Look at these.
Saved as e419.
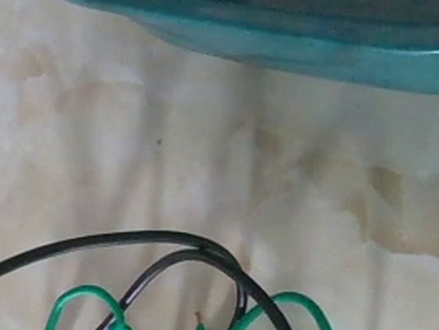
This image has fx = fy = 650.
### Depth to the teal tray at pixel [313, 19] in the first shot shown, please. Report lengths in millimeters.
137 mm.

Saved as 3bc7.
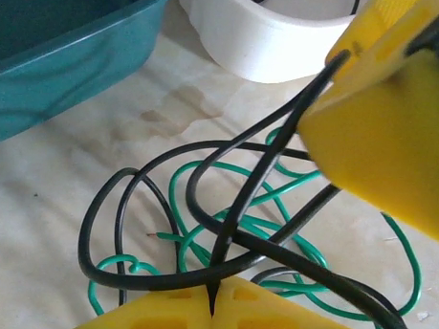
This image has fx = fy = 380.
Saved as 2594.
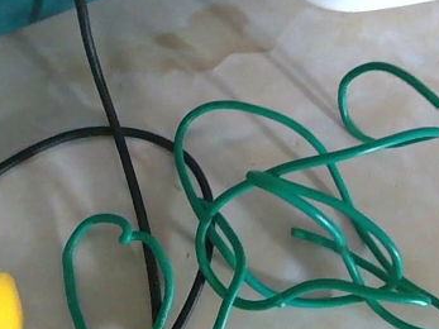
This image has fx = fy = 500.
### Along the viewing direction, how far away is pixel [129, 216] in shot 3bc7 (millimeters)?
185 mm.

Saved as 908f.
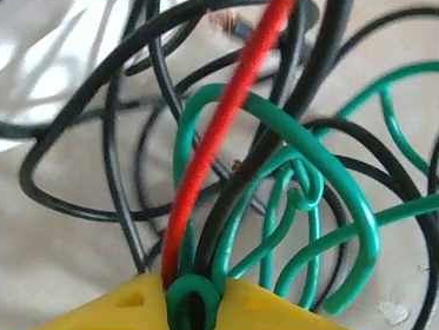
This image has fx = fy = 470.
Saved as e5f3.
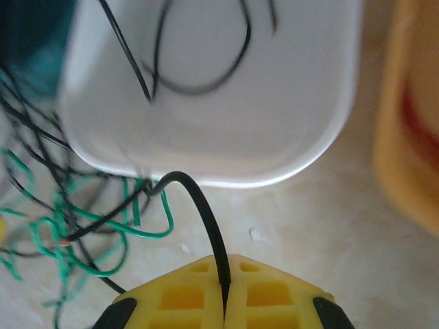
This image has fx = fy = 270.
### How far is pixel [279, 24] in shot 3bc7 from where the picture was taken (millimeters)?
168 mm.

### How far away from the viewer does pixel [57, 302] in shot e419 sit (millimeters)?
215 mm.

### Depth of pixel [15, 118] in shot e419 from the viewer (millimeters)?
239 mm.

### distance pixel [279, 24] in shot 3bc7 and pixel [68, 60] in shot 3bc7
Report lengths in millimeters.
92 mm.

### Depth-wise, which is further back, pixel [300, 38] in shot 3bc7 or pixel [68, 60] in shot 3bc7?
Pixel [300, 38] in shot 3bc7.

